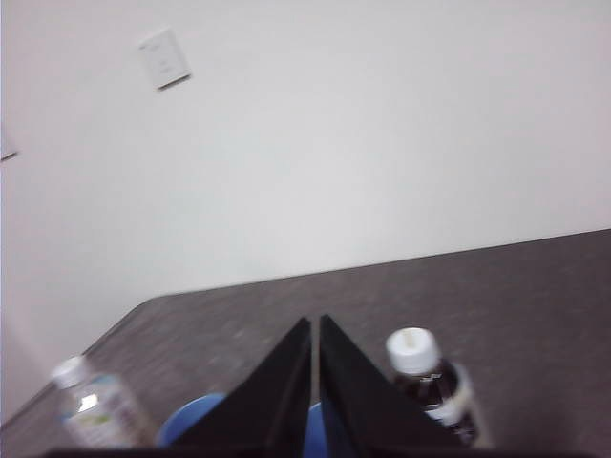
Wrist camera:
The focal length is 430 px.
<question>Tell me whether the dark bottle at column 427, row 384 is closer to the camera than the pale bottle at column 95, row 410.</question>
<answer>yes</answer>
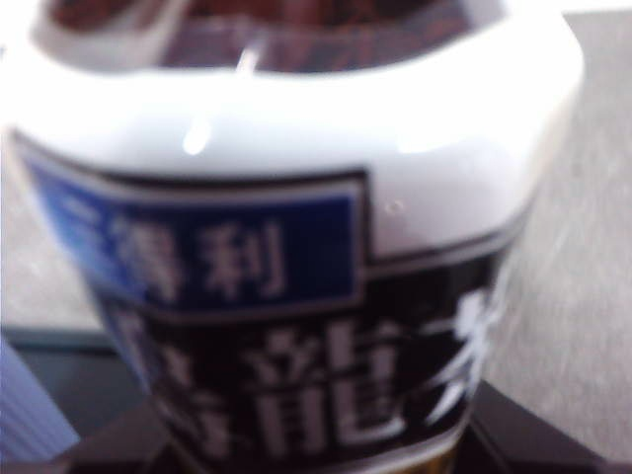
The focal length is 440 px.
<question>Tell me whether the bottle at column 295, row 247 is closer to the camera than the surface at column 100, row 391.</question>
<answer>yes</answer>
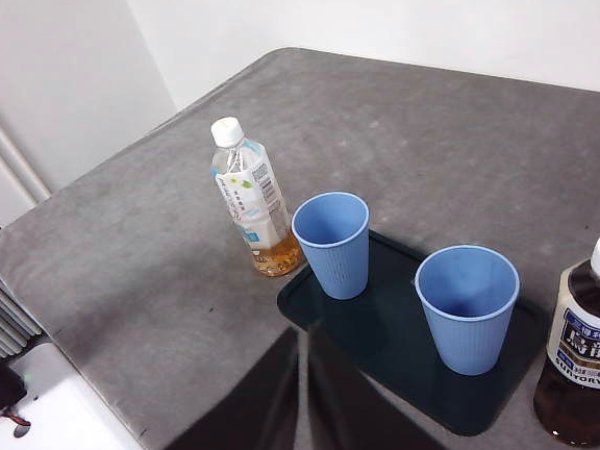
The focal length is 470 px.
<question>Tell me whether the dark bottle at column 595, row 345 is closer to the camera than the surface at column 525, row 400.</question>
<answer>yes</answer>
